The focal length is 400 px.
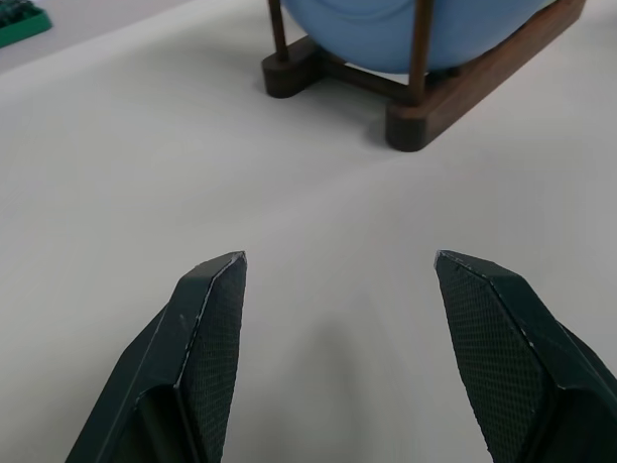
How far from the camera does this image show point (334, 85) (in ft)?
0.845

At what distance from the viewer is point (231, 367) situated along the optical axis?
8.6cm

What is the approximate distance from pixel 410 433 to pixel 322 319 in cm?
4.5

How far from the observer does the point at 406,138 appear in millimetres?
200

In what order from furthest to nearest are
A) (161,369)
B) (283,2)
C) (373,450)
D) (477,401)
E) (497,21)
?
1. (283,2)
2. (497,21)
3. (373,450)
4. (477,401)
5. (161,369)

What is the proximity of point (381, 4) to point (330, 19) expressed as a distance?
1.36 inches

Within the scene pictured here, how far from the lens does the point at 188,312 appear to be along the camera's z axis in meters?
0.069

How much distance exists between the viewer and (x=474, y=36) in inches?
6.91

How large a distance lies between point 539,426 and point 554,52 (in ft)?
0.916

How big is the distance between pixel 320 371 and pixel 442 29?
152 mm

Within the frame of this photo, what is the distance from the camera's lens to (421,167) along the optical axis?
195mm

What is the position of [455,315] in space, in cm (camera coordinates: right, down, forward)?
(3.4, 2.0, 9.3)

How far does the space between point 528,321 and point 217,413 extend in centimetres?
5.7

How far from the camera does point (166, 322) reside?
0.068 m

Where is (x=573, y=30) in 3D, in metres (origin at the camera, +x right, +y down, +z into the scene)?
(0.188, -0.143, 0.280)

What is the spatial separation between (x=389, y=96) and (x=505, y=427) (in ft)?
0.633

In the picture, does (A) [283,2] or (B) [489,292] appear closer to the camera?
(B) [489,292]

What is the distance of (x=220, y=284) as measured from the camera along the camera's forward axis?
0.080 meters

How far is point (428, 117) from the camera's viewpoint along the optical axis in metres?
0.197

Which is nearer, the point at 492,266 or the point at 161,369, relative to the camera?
the point at 161,369

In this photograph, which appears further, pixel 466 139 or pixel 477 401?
pixel 466 139

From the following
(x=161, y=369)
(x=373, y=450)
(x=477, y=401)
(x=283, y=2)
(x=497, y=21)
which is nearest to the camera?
(x=161, y=369)

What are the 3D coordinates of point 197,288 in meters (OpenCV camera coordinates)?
(-0.021, 0.011, 0.075)
